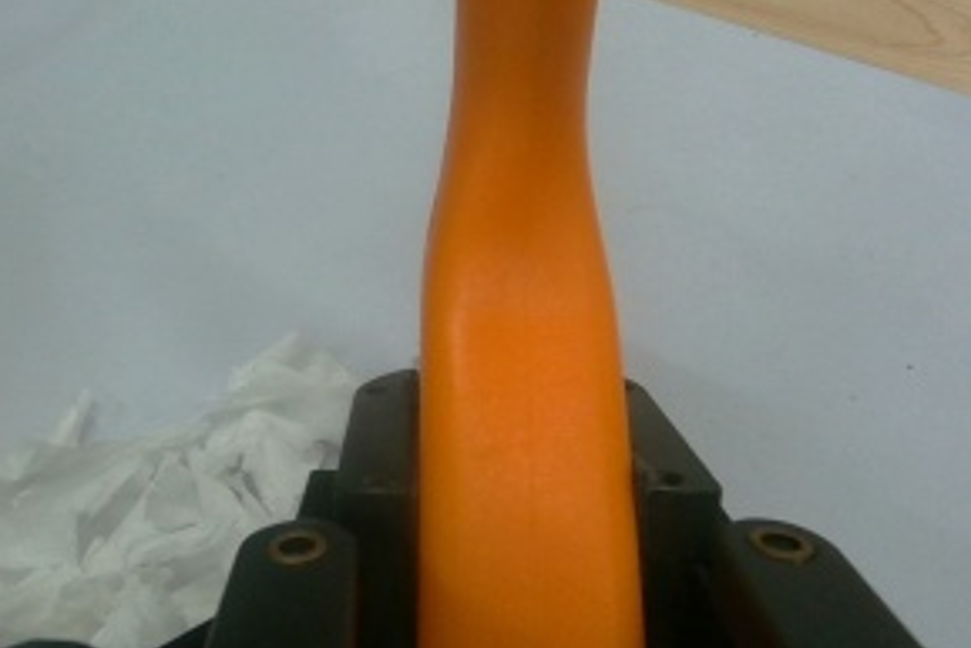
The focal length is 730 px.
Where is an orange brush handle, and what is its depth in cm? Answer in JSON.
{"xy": [532, 602], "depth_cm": 7.3}
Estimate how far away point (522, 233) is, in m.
0.09
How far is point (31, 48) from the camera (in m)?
0.29
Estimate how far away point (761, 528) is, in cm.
7.4
